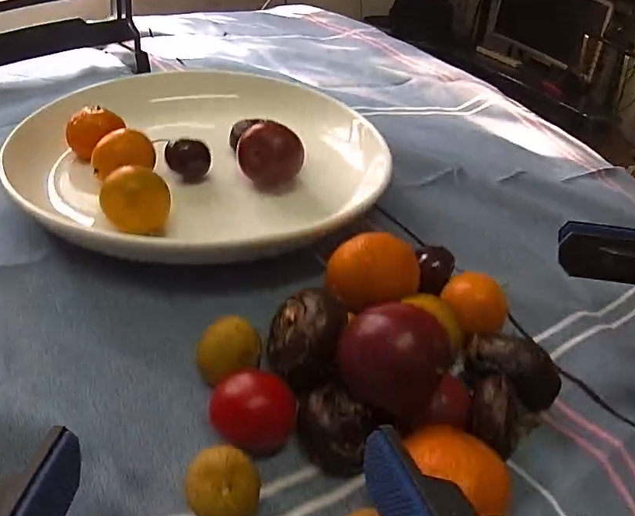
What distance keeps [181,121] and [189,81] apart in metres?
0.050

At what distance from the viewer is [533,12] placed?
4.617 feet

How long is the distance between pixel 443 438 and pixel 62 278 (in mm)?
193

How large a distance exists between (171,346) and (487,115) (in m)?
0.474

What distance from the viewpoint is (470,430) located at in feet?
0.543

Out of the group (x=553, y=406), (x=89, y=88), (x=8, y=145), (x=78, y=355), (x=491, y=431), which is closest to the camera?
(x=491, y=431)

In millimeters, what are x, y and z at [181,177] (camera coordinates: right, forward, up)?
(-88, 303, 54)

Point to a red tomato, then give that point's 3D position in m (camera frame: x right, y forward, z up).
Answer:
[252, 409], at (-0.021, 0.157, -0.052)

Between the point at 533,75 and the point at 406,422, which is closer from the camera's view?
the point at 406,422

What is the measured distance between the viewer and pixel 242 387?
161mm

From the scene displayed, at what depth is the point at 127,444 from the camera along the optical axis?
0.155 meters

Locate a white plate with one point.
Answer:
[336,207]

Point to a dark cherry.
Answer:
(189, 158)

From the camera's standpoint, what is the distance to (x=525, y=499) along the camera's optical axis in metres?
0.158

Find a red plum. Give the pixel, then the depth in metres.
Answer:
(270,155), 0.288 metres

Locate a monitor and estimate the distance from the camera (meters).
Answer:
(546, 13), 1.365 meters

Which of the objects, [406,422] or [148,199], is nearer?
[406,422]

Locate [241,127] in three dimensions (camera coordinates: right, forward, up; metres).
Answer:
(-0.051, 0.326, 0.093)

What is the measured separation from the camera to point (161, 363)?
7.53 inches

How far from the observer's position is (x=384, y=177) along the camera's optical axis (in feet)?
0.923

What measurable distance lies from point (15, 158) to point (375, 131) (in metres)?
0.246

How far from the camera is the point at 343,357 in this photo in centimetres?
15.6
